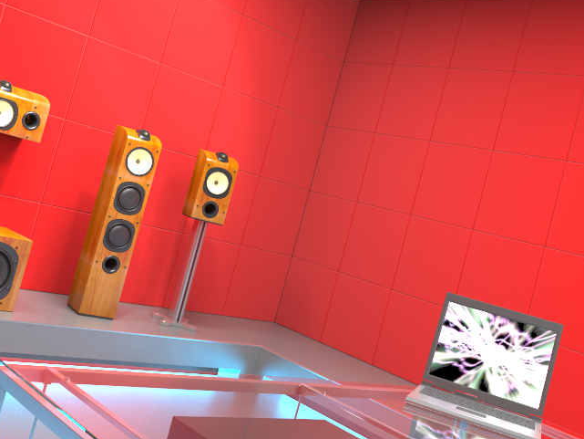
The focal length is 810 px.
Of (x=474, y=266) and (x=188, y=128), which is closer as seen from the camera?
(x=474, y=266)

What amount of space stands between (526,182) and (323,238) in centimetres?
164

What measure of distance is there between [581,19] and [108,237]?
296 centimetres

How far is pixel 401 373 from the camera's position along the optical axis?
5.09m

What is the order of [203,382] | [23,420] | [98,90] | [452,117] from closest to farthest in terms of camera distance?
[203,382]
[23,420]
[98,90]
[452,117]

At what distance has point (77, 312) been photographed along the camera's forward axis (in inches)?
174

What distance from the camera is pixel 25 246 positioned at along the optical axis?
4.01 m

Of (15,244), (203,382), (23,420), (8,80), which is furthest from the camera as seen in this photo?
(8,80)

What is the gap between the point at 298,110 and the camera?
5783 mm

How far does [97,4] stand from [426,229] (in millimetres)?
2429

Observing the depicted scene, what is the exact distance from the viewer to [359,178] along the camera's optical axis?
5653mm

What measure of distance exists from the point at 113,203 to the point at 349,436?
3015mm

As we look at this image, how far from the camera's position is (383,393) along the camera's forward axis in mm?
2129

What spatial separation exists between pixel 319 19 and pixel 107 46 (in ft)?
5.53

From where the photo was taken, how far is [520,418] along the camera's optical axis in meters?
2.19

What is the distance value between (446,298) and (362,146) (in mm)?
3401

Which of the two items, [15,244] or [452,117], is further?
[452,117]

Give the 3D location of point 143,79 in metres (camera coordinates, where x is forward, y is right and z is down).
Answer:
(4.93, -0.91, -0.85)

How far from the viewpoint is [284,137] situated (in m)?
5.75

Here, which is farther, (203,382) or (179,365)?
(179,365)

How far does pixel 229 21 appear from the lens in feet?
17.2

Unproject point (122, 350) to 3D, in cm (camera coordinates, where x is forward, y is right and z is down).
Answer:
(427, -88, 68)

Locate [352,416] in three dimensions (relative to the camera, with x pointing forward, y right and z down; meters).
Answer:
(1.79, 0.13, 0.43)
